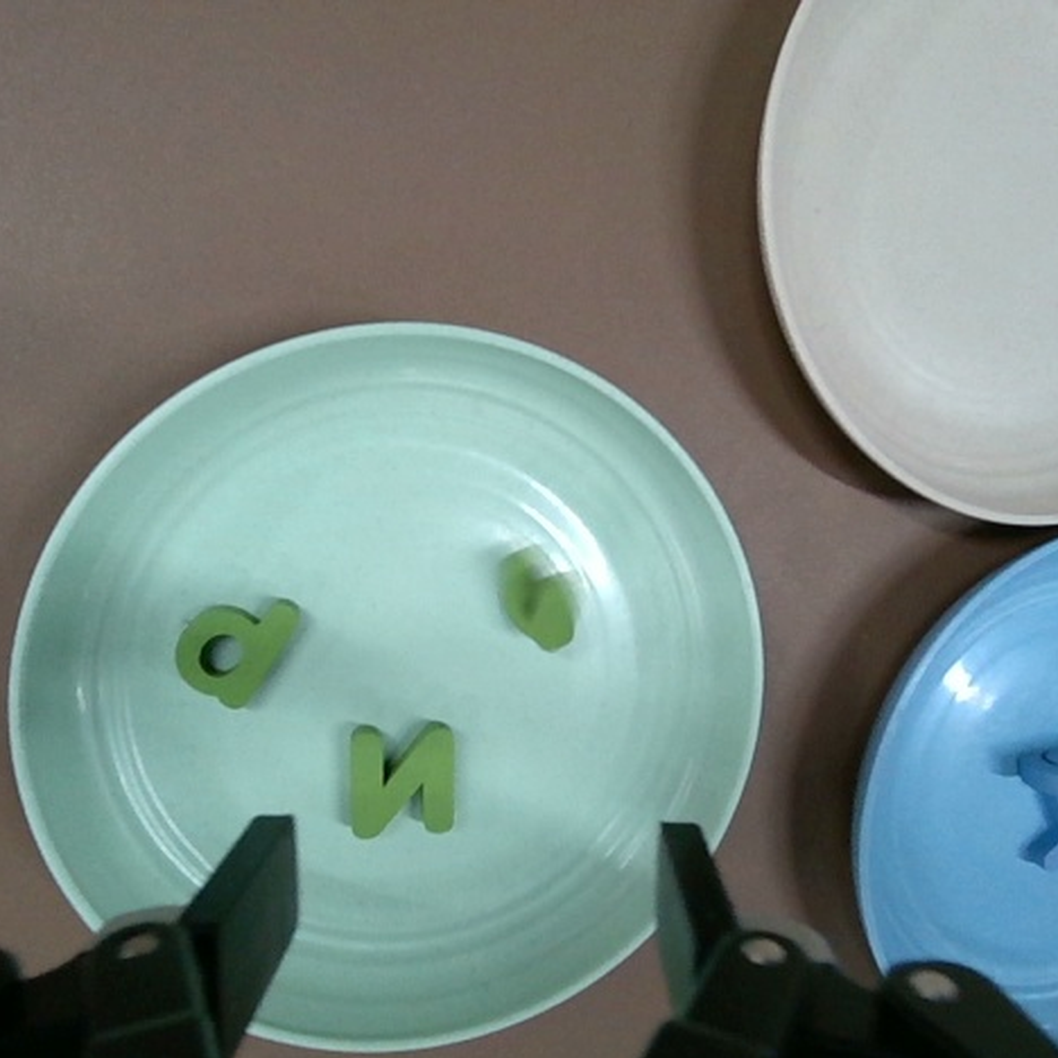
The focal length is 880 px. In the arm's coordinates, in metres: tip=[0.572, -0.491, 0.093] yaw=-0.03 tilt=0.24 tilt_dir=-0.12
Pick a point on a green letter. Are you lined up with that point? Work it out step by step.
Green letter: pixel (380, 790)
Where the gripper would land: (424, 742)
Gap right in the picture ≈ -0.013 m
Gap up in the picture ≈ -0.013 m
Picture right, in the arm's axes = (cos(yaw), sin(yaw)) = (cos(-0.03), sin(-0.03)) = (1.000, -0.030)
Picture up, in the arm's axes = (-sin(yaw), cos(yaw)) = (0.030, 1.000)
Move = gap right × picture right + gap up × picture up = -0.013 × (1.000, -0.030) + (-0.013) × (0.030, 1.000) = (-0.013, -0.013) m
New position = tip + move = (0.572, -0.491) + (-0.013, -0.013) = (0.559, -0.504) m
Distance to move = √((-0.013)² + (-0.013)²) = 0.018 m
Lined up (within 0.02 m)? 0.018 < 0.02, so yes
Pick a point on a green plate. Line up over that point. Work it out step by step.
Green plate: pixel (356, 473)
Where the gripper would land: (424, 742)
Gap right in the picture ≈ -0.016 m
Gap up in the picture ≈ 0.076 m
Picture right, in the arm's axes = (cos(yaw), sin(yaw)) = (cos(-0.03), sin(-0.03)) = (1.000, -0.030)
Picture up, in the arm's axes = (-sin(yaw), cos(yaw)) = (0.030, 1.000)
Move = gap right × picture right + gap up × picture up = -0.016 × (1.000, -0.030) + 0.076 × (0.030, 1.000) = (-0.014, 0.076) m
New position = tip + move = (0.572, -0.491) + (-0.014, 0.076) = (0.558, -0.415) m
Distance to move = √((-0.014)² + 0.076²) = 0.077 m
Lined up already (within 0.02 m)? 0.077 ≥ 0.02, so no
